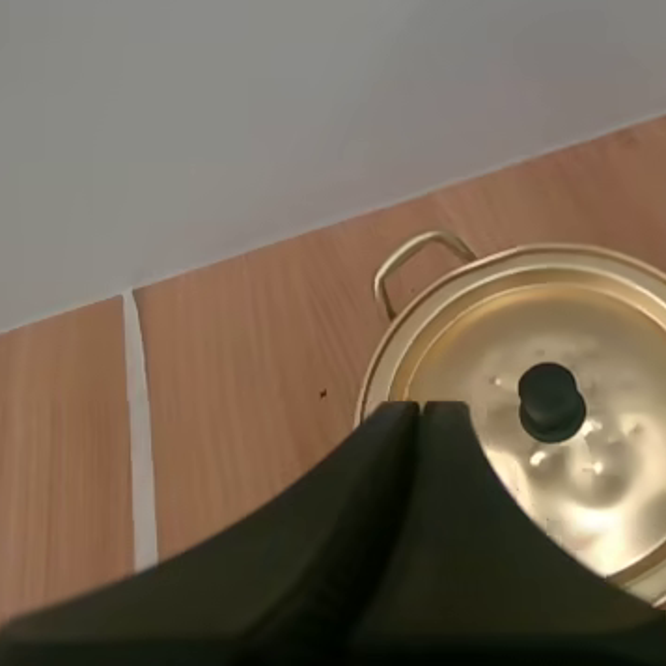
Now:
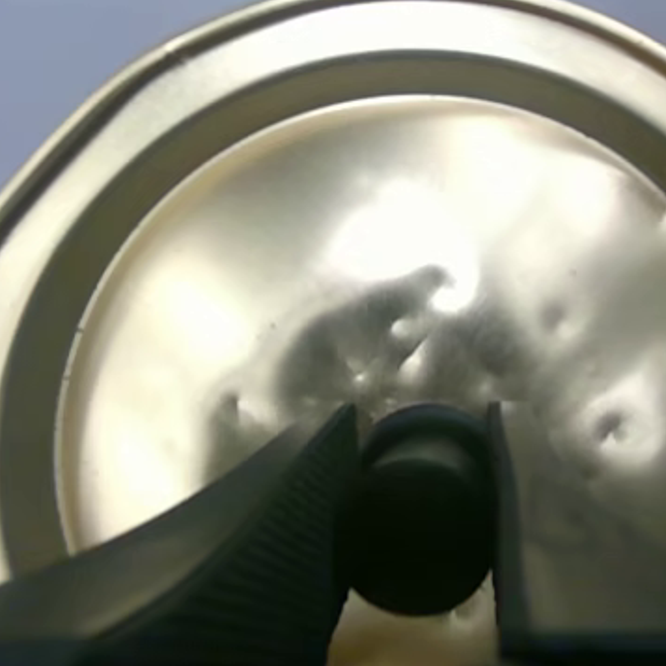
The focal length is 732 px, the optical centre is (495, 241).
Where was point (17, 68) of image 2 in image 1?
out of view
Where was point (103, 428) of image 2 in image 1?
out of view
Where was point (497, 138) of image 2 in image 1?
out of view
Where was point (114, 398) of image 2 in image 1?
out of view
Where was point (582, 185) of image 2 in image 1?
out of view
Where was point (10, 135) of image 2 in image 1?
out of view
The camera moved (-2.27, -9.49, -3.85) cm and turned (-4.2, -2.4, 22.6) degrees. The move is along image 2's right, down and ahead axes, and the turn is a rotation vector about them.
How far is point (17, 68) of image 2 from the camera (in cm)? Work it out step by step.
Same point in image 1: out of view, so can't triangulate
Depth ~ 24.2 cm
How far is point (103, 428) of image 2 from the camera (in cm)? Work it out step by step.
Same point in image 1: out of view, so can't triangulate
Depth ~ 14.6 cm
